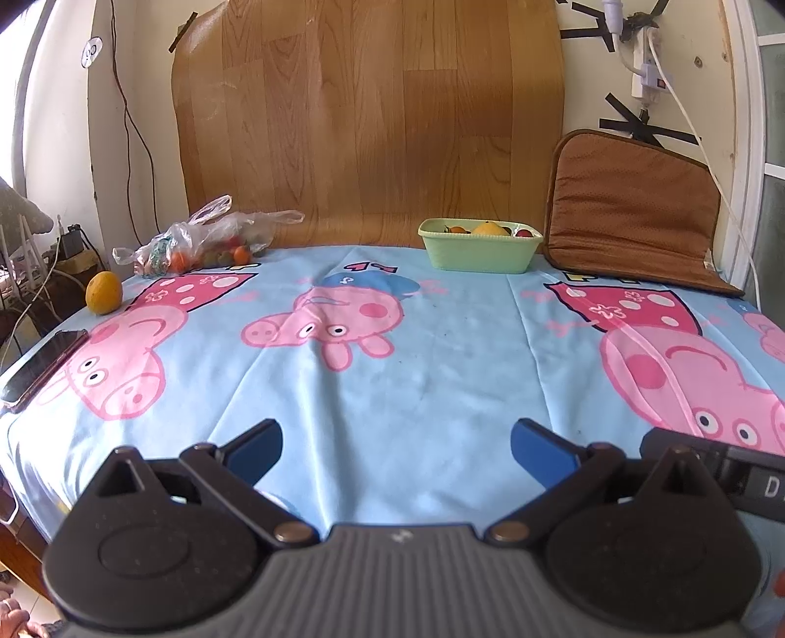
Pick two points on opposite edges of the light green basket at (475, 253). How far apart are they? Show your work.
True size ≈ 15.2 cm
Edge pixels: (423, 242), (536, 249)
Size in the image = √((536 − 423)² + (249 − 242)²) = 113 px
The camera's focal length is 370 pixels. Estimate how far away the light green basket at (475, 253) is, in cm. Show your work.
Depth = focal length × true size ÷ size in the image = 370 × 15.2 ÷ 113 = 49.8 cm
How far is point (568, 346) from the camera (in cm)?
30.2
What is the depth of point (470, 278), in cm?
45.7
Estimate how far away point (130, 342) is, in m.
0.33
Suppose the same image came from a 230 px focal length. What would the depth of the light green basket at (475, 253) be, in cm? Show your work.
Depth = focal length × true size ÷ size in the image = 230 × 15.2 ÷ 113 = 30.9 cm
